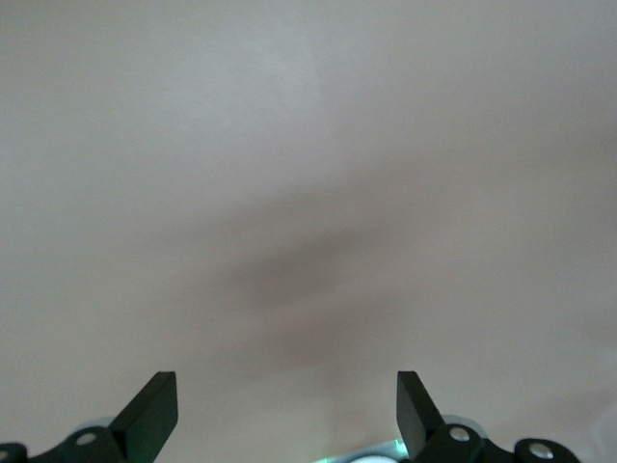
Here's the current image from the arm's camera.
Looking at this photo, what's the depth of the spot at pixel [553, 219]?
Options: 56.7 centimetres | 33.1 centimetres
56.7 centimetres
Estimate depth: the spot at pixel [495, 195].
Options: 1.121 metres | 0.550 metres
0.550 metres
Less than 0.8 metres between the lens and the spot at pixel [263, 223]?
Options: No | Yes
Yes
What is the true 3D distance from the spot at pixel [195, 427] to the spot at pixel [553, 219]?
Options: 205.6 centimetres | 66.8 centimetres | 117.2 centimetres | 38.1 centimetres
66.8 centimetres
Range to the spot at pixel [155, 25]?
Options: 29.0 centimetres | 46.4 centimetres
46.4 centimetres
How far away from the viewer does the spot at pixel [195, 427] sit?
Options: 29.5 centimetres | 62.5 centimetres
62.5 centimetres
